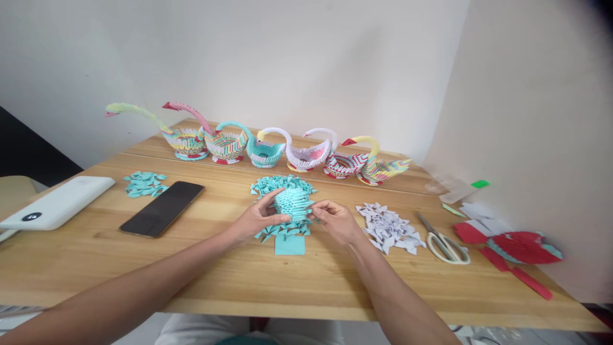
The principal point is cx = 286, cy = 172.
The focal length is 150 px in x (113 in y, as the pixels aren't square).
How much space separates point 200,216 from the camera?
34.0 cm

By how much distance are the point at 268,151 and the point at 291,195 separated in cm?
31.3

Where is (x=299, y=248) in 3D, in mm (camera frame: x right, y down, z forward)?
(27, 213, 316)

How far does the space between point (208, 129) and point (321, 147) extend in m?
0.37

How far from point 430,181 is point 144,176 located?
99.8 centimetres

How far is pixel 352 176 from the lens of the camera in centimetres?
58.4

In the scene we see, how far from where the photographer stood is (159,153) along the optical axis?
488 millimetres

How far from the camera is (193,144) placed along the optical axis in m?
0.45

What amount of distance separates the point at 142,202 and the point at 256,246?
11.37 inches

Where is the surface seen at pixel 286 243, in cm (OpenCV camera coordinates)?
(0.2, 20.1, 32.0)

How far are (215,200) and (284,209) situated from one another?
0.683 ft

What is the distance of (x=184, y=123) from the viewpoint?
70.5 cm

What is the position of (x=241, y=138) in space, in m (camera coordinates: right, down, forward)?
(-0.133, -0.131, 0.446)

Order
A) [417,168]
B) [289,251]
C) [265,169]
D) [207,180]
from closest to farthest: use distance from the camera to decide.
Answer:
[289,251], [207,180], [265,169], [417,168]

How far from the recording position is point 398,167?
0.52 m

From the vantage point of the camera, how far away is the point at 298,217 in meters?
0.27

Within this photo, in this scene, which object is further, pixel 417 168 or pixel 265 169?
pixel 417 168

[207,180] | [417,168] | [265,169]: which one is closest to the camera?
[207,180]

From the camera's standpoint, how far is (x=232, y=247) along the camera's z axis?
0.841 ft

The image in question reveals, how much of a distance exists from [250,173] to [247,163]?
2.60 inches

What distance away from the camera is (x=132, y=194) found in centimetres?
35.1

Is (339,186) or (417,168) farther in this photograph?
(417,168)
